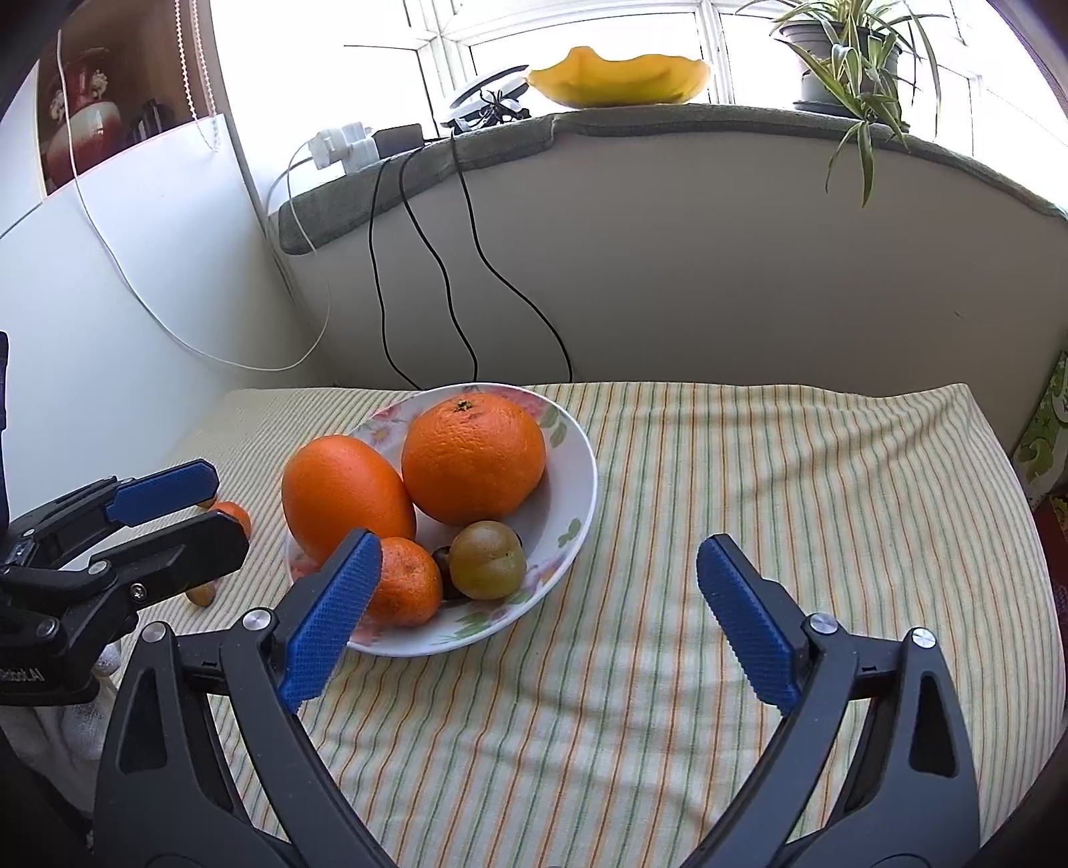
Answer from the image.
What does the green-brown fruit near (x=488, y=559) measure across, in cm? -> 3.1
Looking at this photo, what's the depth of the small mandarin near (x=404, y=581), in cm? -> 14.5
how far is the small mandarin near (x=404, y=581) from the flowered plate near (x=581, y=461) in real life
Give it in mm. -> 101
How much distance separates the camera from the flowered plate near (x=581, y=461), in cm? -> 20.1
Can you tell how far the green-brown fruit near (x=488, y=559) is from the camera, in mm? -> 150
